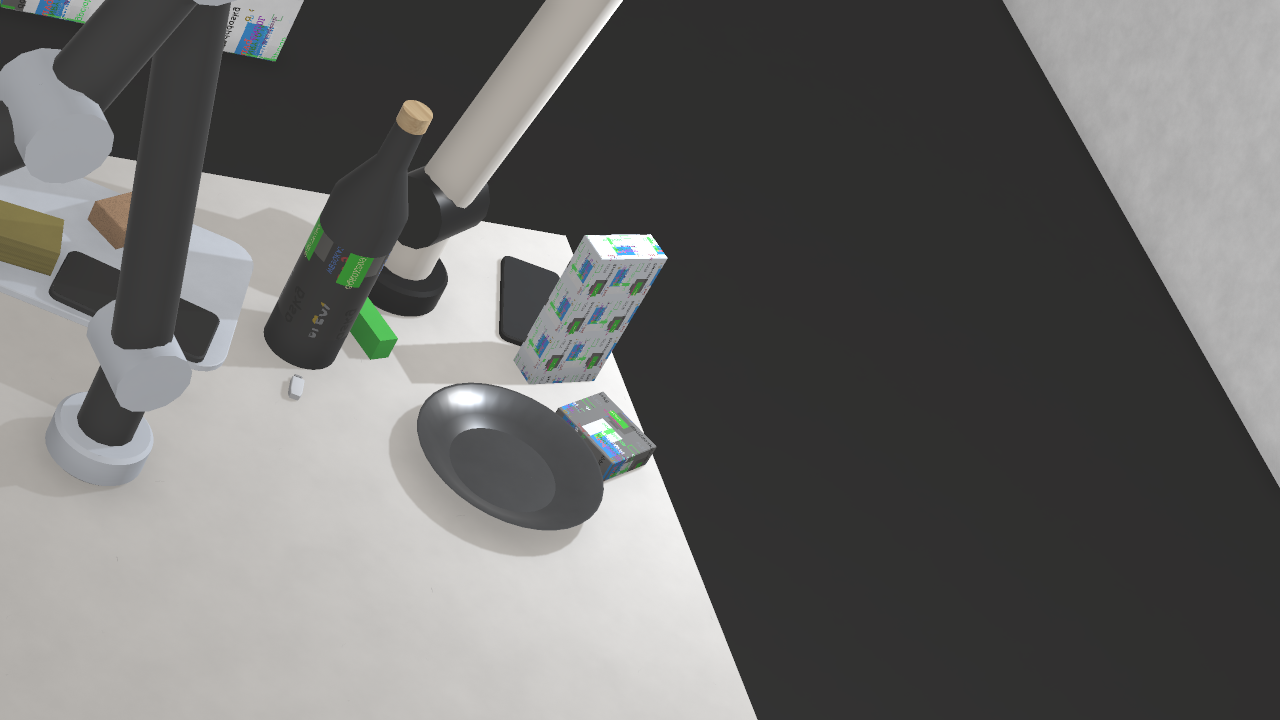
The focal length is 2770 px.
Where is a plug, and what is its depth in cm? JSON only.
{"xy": [296, 387], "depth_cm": 265.9}
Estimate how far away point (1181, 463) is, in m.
5.060
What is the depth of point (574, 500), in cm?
271.5
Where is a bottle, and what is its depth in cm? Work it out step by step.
Pixel: (347, 250)
Opposite edges: (320, 215), (390, 250)
Size in the image = √((390 - 320)² + (250 - 215)²) = 78 px
Actual size ≈ 7.4 cm
Depth = focal length · actual size / size in the image = 2770 · 7.4 / 78 = 262.8 cm
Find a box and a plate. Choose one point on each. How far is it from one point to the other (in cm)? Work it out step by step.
Box: at (589, 308), depth ≈ 279.4 cm
Plate: at (510, 456), depth ≈ 273.5 cm
Difference in the image plane ≈ 16.6 cm
Depth difference = 279.4 - 273.5 = 5.9 cm
Total distance = √(difference in the image plane² + depth difference²) = √(16.6² + 5.9²) = 17.6 cm
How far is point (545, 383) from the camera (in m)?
2.854
